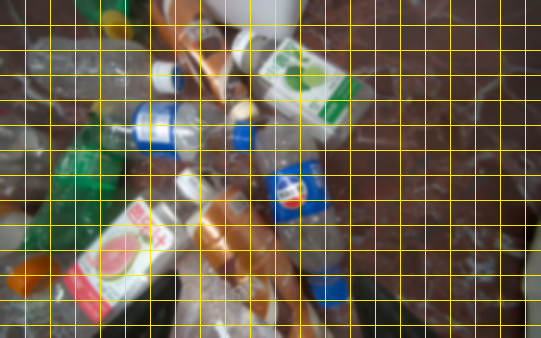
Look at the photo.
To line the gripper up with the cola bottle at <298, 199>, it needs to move 3.1cm to the right.
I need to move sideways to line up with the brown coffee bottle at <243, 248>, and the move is 1.4cm to the left.
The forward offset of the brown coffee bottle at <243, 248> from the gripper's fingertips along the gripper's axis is 4.6cm.
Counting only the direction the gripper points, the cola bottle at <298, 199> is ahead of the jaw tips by 6.9cm.
